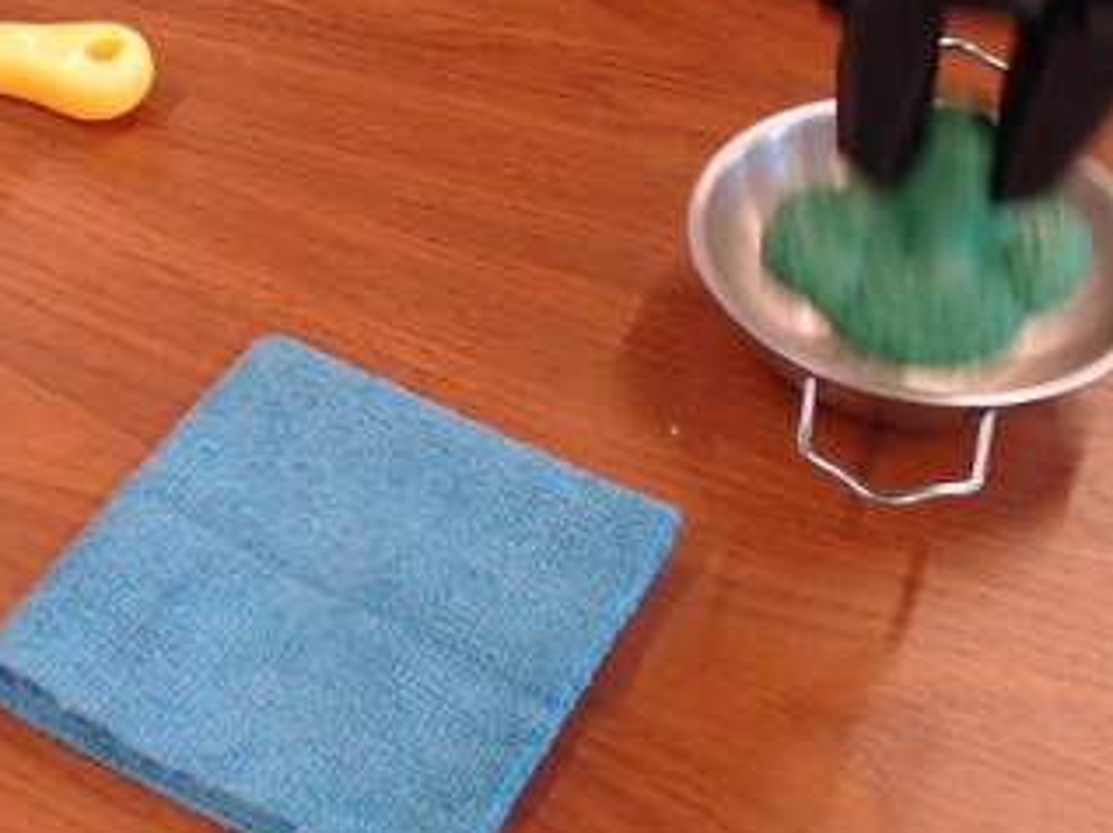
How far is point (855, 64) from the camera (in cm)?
35.2
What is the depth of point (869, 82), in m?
0.353
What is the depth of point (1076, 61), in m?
0.337
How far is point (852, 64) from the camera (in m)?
0.353
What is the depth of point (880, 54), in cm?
34.8
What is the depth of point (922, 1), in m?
0.337
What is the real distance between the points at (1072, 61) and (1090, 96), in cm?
0.8
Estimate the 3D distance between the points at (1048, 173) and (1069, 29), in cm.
3.3
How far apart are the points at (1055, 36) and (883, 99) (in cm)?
3.0
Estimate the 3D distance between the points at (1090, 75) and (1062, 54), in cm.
0.6
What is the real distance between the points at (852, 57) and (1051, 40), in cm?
3.1
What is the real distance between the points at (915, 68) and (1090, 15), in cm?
2.8
